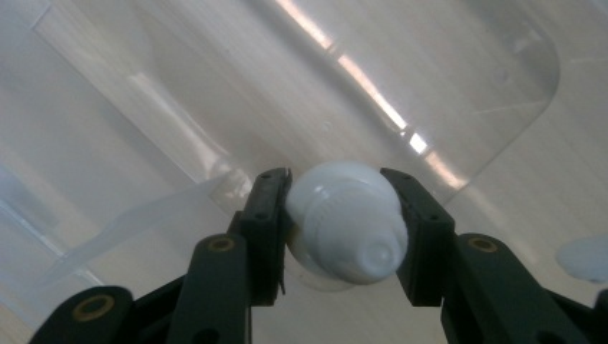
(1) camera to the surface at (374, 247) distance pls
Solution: 2.5 inches
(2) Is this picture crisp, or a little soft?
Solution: A little soft and hazy.
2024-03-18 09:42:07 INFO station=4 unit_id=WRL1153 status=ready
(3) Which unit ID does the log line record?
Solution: WRL1153
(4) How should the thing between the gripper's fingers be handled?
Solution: Keep a steady, even grip on both sides, since its rounded, glossy surface could slip.
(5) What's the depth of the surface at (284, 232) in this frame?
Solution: 3.4 inches
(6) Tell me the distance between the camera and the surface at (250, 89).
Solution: 6.2 inches
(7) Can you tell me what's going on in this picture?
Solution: A dark two-fingered gripper holds a glossy white rounded object above clear plastic on a pale surface.
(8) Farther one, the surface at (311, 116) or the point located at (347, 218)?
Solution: the surface at (311, 116)
